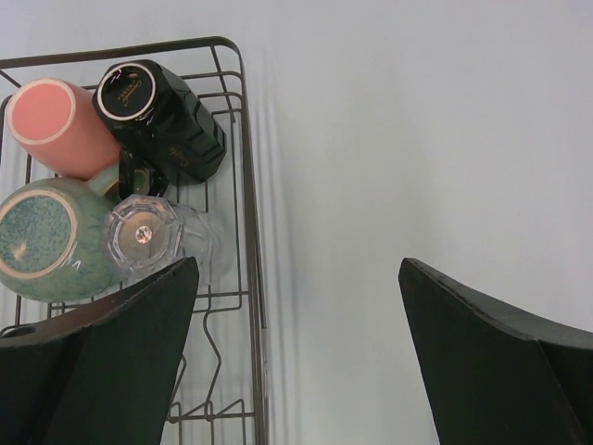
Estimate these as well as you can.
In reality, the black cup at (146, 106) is 7.6 centimetres wide.
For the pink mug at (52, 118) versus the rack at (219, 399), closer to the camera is the pink mug.
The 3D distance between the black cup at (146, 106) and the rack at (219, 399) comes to 27.1 centimetres.
